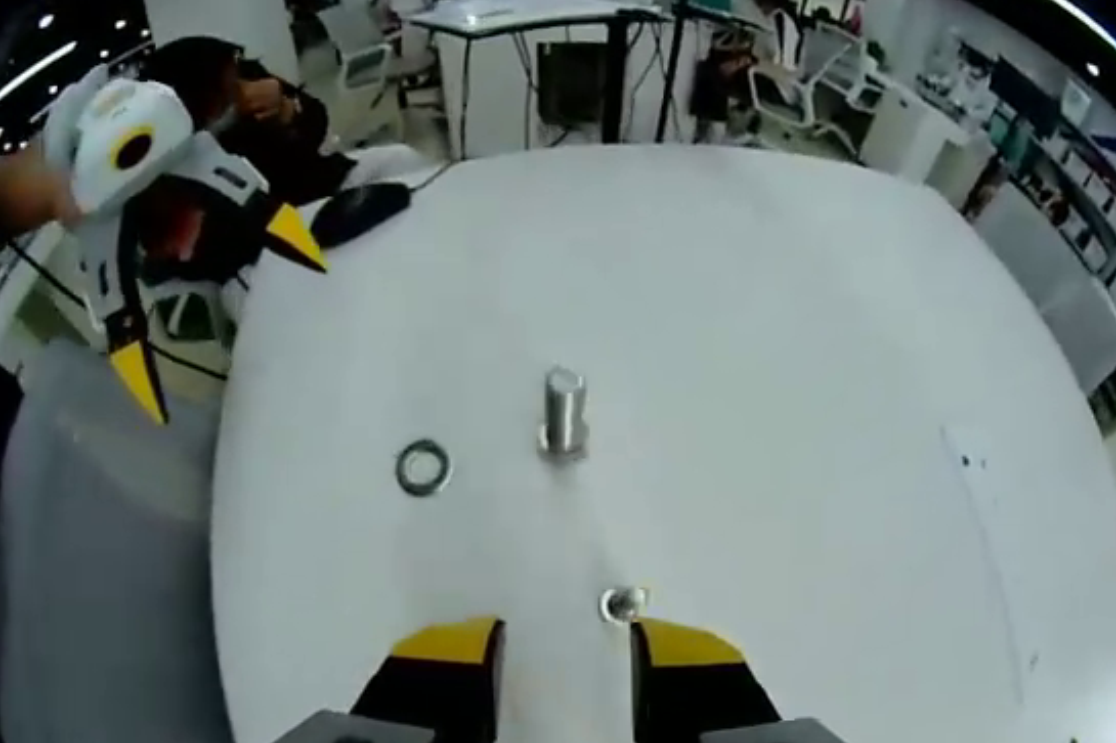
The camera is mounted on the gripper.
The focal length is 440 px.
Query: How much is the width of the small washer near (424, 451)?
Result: That'd be about 3.3 centimetres.
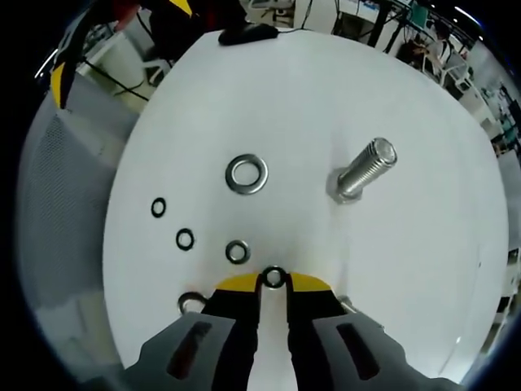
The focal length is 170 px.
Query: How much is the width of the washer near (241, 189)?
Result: That'd be about 3.4 centimetres.
